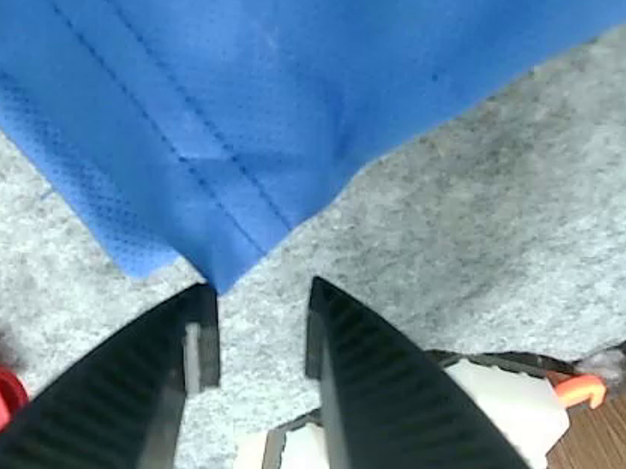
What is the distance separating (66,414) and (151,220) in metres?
0.056

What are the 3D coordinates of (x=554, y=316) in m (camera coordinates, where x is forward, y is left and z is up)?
(0.249, -0.082, -0.028)

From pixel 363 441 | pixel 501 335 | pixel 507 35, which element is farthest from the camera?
pixel 501 335

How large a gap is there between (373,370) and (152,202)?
6.1 cm

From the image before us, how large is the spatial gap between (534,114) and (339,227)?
0.171ft

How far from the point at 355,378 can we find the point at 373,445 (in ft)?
0.046

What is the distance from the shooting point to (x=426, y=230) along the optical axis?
0.183 m

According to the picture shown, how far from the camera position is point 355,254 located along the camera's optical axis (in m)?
0.186

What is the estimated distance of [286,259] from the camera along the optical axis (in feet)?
0.594

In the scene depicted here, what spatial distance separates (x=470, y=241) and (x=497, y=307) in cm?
5.0

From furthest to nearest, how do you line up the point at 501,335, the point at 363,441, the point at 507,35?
the point at 501,335
the point at 507,35
the point at 363,441

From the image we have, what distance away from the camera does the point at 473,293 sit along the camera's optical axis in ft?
0.725

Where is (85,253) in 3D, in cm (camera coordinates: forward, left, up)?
(15.8, 5.4, -0.5)

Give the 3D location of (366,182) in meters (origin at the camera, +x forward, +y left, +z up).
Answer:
(0.159, -0.012, 0.012)

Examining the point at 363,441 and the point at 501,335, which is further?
the point at 501,335

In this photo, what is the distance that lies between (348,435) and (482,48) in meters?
0.078

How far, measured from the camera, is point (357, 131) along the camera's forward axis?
14.2 cm

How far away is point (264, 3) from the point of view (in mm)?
116

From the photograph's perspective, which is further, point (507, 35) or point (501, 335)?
point (501, 335)

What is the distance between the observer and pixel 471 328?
24.2cm

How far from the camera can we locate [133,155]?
0.132 m

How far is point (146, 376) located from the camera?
103mm

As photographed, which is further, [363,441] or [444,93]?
[444,93]
